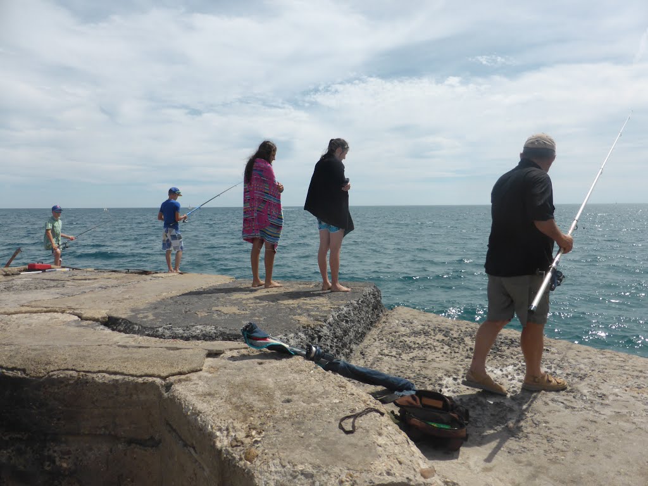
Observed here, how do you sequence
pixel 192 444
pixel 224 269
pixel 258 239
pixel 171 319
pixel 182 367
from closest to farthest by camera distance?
pixel 192 444 < pixel 182 367 < pixel 171 319 < pixel 258 239 < pixel 224 269

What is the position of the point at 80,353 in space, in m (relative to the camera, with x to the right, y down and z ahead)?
(-1.31, 0.60, 2.37)

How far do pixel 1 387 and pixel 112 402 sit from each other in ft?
2.08

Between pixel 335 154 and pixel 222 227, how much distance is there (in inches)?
1533

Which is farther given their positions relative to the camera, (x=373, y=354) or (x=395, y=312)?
(x=395, y=312)

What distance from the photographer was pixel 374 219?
67.4 m

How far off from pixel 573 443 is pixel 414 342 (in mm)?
1603

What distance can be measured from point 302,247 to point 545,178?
751 inches

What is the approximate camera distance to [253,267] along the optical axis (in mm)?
4562

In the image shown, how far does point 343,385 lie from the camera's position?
214 cm

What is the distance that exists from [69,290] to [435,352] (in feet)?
12.0

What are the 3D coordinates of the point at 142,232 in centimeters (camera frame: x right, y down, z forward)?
(-1413, -81, 3406)

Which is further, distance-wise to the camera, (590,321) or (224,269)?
(224,269)

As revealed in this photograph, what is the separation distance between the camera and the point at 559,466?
213 centimetres

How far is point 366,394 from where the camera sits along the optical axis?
213cm

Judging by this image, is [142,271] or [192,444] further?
[142,271]

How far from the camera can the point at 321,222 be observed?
4.23 metres

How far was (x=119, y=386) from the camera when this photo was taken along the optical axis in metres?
2.12

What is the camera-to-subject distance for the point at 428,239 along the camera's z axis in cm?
2727

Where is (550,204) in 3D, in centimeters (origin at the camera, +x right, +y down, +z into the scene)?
(139, -23, 269)

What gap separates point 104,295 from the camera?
13.5 feet

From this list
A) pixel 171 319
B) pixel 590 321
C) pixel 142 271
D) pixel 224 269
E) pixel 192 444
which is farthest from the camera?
pixel 224 269

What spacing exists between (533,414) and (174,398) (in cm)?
208
